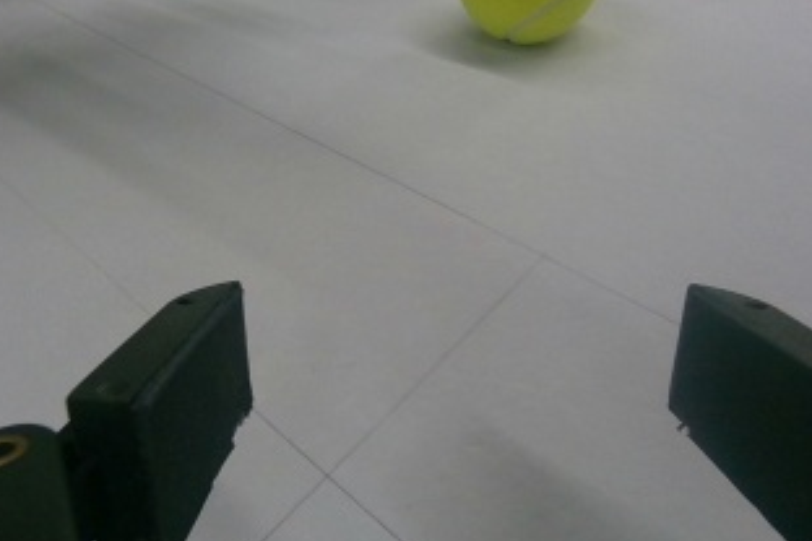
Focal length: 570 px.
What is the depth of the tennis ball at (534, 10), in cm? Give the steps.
True size ≈ 5.2 cm
Edges: (467, 10), (586, 10)
Size in pixels = 586 − 467 = 119 px
Depth = focal length × true size ÷ size in pixels = 570 × 5.2 ÷ 119 = 24.9 cm
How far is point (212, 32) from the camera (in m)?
0.300
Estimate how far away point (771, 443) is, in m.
0.076
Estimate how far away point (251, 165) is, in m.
0.219
